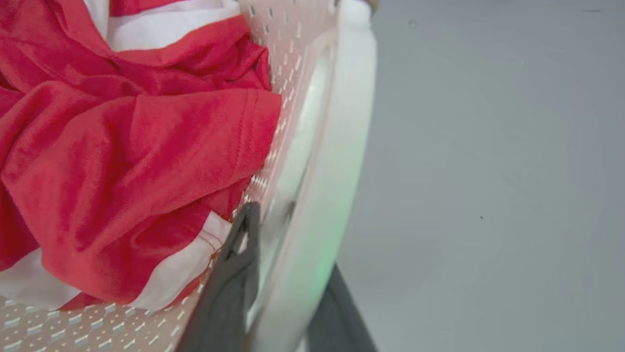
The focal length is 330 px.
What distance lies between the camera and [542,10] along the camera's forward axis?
269 mm

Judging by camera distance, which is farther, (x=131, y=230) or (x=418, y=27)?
(x=418, y=27)

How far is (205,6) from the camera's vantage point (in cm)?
19.3

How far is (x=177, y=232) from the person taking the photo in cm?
17.6

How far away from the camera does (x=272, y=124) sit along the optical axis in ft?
0.579

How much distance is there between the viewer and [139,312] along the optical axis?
0.579ft

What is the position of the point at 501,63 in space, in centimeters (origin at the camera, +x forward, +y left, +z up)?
(26.5, -13.8, 8.3)

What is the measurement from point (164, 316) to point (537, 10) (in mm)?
337

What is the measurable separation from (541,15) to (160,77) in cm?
27.9

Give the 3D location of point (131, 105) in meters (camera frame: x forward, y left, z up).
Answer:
(0.170, 0.099, 0.039)

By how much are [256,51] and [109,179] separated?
0.370 feet

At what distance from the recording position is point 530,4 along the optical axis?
26.9 cm

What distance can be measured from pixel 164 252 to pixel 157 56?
113mm

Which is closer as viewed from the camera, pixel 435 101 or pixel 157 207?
pixel 157 207

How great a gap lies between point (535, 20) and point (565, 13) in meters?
0.023

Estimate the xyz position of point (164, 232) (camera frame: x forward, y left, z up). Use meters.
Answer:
(0.173, 0.083, -0.031)

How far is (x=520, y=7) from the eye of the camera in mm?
269

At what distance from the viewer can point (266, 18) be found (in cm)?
18.3

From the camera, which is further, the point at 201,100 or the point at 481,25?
the point at 481,25

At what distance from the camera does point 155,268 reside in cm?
16.9
